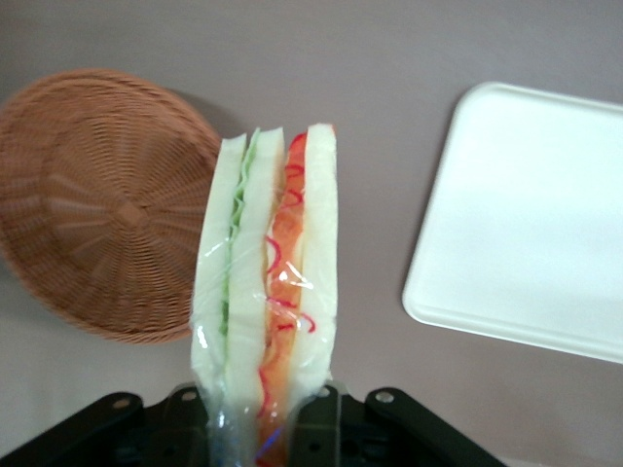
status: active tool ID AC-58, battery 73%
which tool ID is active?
The active tool ID is AC-58.
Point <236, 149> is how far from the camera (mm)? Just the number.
163
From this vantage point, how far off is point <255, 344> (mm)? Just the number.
112
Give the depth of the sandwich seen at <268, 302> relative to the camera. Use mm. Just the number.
117
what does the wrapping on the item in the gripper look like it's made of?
It looks like thin, clear plastic film.
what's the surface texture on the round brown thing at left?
Woven, with concentric rings
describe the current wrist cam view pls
A gripper holds a wrapped sandwich over a grey surface, with a round wicker basket on the left and a white tray on the right.
